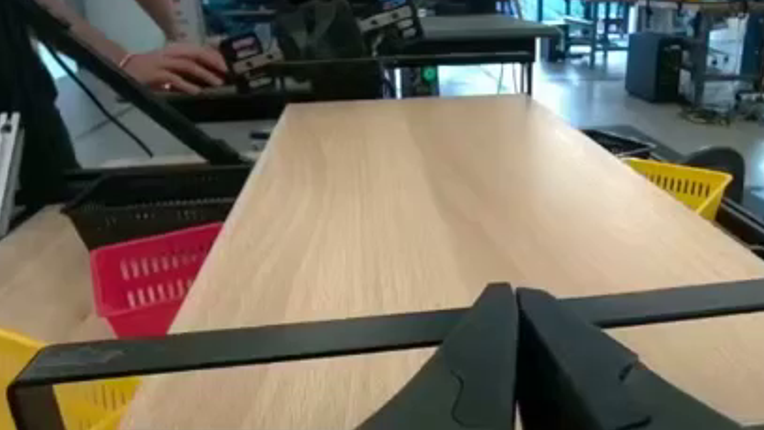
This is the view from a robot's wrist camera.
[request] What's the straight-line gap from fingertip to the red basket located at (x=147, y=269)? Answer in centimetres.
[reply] That's about 44.1 centimeters.
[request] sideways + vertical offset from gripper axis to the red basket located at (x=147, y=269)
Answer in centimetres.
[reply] It's 25.3 centimeters to the left and 15.8 centimeters down in the gripper's frame.
